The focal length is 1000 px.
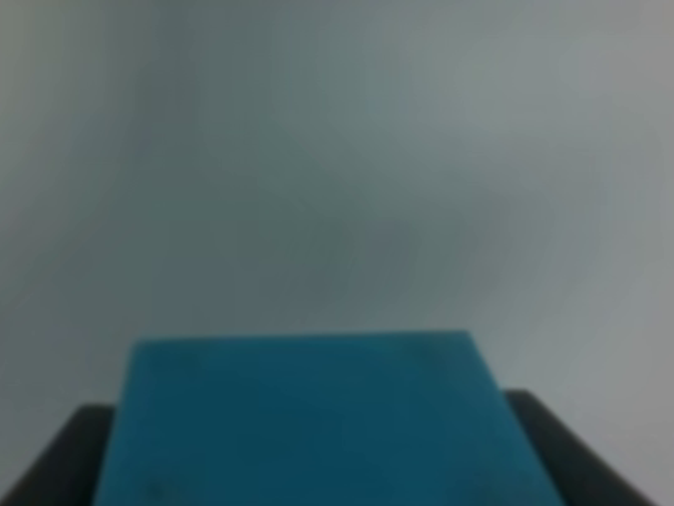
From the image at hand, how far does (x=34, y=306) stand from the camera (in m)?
0.198

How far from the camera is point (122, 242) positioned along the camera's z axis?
199 mm

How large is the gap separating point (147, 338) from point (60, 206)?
0.037 m

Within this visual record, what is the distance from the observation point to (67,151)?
185 mm

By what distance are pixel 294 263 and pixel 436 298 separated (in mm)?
38

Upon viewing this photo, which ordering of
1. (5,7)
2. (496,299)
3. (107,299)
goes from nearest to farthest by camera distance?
(5,7)
(107,299)
(496,299)

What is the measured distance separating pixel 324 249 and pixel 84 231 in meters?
0.052

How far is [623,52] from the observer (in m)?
0.219

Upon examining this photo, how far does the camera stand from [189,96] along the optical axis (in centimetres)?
18.9

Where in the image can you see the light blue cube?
(329, 463)

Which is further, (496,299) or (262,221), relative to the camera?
(496,299)

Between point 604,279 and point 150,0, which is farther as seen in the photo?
point 604,279

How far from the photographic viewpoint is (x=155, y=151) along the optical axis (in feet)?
0.630

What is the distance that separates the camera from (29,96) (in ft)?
0.583

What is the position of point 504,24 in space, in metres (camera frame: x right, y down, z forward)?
(0.034, -0.046, 0.206)

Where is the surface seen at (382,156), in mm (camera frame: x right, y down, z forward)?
(10, -20, 211)

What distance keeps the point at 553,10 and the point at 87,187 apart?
0.101 metres

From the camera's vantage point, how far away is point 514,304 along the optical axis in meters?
0.243
